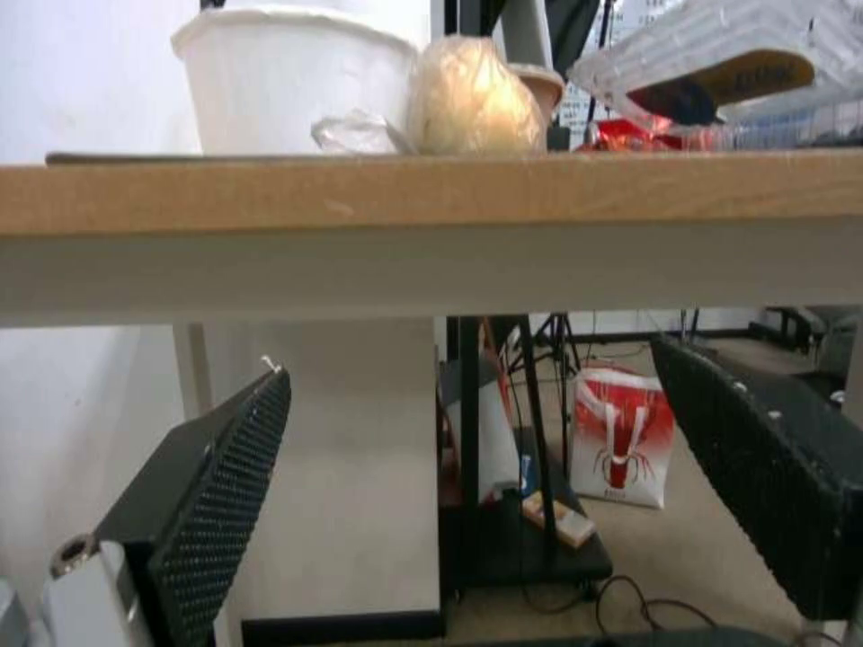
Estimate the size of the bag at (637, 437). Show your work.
Physical size ≈ 28.3 cm
Opposite edges: (575, 431), (671, 441)
Size in pixels = sqrt((671 - 575)^2 + (441 - 431)^2) = 97 px
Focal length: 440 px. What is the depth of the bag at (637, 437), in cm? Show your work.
Depth = focal length * physical size / size in pixels = 440 * 28.3 / 97 = 128.4 cm
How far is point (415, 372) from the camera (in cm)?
86.1
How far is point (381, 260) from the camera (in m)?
0.192
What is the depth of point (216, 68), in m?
0.329
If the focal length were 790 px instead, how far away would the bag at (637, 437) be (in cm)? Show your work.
Depth = focal length * physical size / size in pixels = 790 * 28.3 / 97 = 230.5 cm
